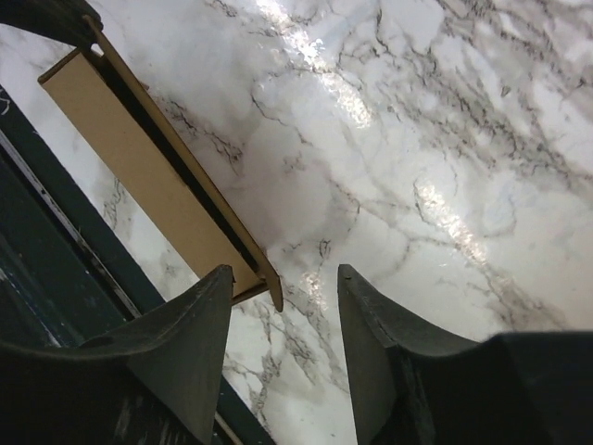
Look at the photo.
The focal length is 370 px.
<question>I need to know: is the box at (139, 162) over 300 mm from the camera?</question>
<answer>No.</answer>
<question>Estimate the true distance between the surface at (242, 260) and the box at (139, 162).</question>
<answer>Roughly 64 mm.</answer>
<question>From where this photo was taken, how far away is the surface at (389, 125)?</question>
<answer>Roughly 237 mm.</answer>
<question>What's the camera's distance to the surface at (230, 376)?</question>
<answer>Roughly 277 mm.</answer>
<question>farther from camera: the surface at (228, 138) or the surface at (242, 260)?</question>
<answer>The surface at (228, 138).</answer>
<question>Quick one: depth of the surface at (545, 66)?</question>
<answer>Roughly 219 mm.</answer>
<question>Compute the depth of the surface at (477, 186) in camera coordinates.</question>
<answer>Roughly 233 mm.</answer>
